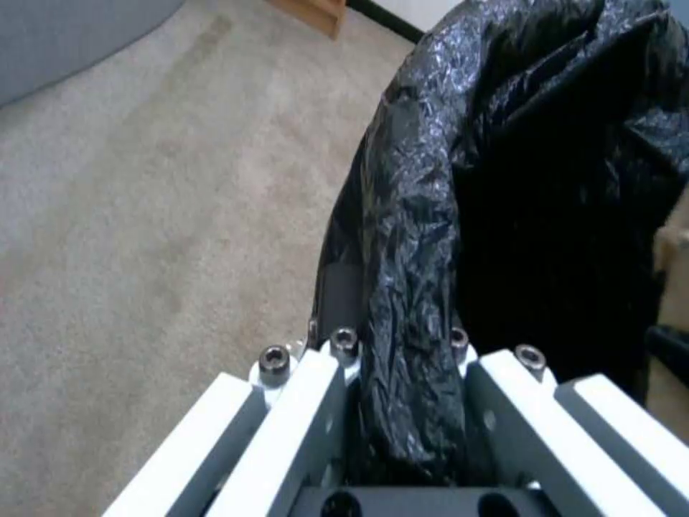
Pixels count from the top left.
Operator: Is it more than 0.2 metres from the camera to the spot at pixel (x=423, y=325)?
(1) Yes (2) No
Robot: (2) No
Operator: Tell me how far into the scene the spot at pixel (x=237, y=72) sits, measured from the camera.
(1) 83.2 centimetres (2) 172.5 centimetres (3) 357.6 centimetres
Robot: (1) 83.2 centimetres
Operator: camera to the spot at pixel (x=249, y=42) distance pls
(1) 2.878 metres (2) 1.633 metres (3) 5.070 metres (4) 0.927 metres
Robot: (4) 0.927 metres
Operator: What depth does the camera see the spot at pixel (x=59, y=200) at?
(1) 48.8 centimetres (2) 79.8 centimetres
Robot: (1) 48.8 centimetres
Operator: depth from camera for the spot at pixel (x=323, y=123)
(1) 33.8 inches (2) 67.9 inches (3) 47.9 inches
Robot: (1) 33.8 inches
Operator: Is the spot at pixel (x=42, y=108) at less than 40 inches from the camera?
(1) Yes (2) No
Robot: (1) Yes
